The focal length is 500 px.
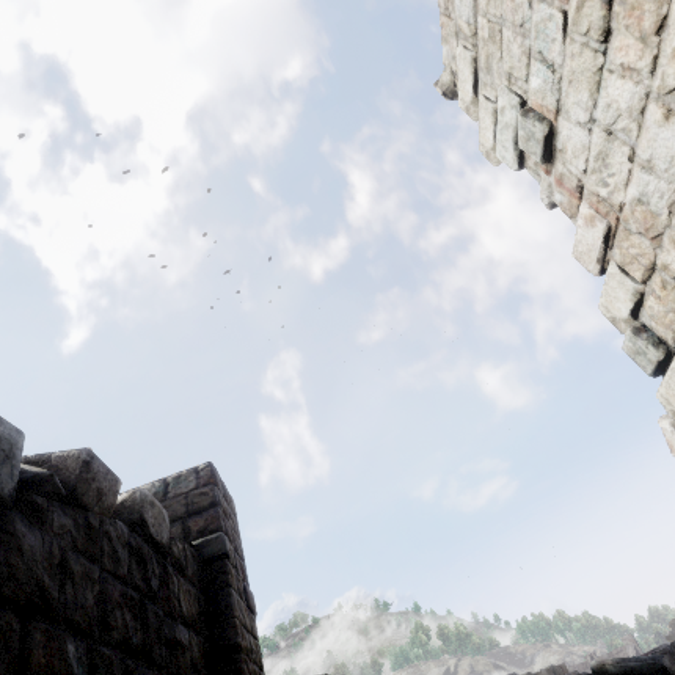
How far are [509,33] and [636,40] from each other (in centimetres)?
142

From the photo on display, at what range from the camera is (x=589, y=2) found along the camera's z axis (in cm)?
330

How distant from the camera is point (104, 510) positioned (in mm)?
3678

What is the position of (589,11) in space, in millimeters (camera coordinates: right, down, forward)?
(1625, -2111, 3338)

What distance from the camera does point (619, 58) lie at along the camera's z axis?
327cm

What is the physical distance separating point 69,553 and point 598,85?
15.2 ft

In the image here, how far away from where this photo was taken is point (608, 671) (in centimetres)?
374

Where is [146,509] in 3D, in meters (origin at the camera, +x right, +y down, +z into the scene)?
(-1.74, 1.56, 4.47)

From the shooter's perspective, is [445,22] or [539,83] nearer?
[539,83]

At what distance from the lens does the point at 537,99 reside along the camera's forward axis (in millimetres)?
4257

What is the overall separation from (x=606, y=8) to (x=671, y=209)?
4.34 feet

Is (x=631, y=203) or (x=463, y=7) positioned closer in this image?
(x=631, y=203)

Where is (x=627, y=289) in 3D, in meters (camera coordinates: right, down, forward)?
(2.30, -0.38, 4.12)

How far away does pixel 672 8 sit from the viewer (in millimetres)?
2787

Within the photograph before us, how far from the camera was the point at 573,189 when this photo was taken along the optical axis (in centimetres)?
431

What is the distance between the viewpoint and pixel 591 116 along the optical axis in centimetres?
374

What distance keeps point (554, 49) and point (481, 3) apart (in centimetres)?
107

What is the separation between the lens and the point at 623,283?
4.13 metres

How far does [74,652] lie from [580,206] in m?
4.76

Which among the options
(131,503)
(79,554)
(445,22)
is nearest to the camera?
(79,554)

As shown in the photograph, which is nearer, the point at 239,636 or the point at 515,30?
the point at 515,30

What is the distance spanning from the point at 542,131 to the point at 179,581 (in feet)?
17.3

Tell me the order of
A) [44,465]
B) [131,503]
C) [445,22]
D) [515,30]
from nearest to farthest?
[44,465]
[515,30]
[131,503]
[445,22]
